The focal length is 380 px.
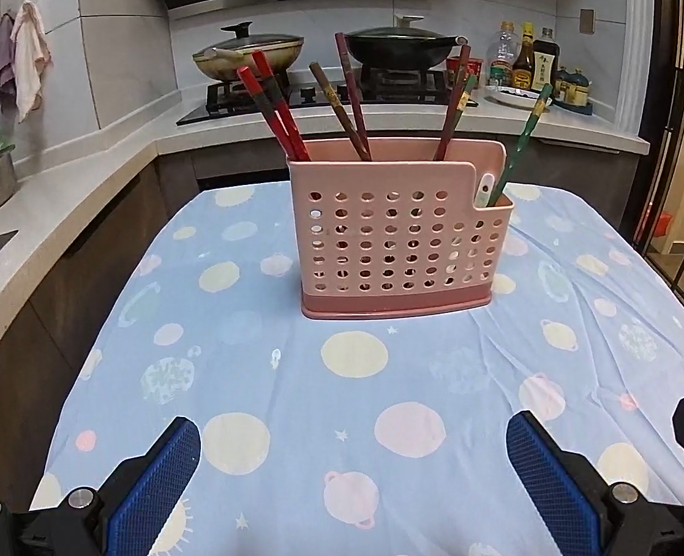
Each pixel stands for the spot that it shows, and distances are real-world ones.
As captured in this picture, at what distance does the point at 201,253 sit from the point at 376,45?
2.532 feet

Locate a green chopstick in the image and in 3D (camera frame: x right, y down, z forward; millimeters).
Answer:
[524,138], at (165, -130, 299)

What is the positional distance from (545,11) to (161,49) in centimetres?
142.0

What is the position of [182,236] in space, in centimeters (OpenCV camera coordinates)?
(-21.4, -5.9, 47.6)

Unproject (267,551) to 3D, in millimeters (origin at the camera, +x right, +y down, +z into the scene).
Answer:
(-46, 161, 177)

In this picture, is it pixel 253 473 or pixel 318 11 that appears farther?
pixel 318 11

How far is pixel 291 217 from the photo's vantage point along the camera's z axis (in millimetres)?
491

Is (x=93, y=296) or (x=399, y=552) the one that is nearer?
(x=399, y=552)

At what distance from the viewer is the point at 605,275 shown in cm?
38.4

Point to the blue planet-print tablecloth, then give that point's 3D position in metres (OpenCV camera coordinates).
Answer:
(349, 398), at (0.005, 0.089, 0.270)

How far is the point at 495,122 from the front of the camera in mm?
776

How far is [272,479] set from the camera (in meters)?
0.218

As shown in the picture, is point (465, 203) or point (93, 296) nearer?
point (465, 203)

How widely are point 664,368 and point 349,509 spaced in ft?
1.072

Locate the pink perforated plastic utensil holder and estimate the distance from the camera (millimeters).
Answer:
(392, 238), 294 millimeters

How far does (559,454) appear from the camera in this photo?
79 mm

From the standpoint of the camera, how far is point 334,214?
0.281 meters

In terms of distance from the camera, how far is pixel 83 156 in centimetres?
73.8

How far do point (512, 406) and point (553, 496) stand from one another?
0.660 feet

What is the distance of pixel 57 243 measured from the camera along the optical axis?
0.426m
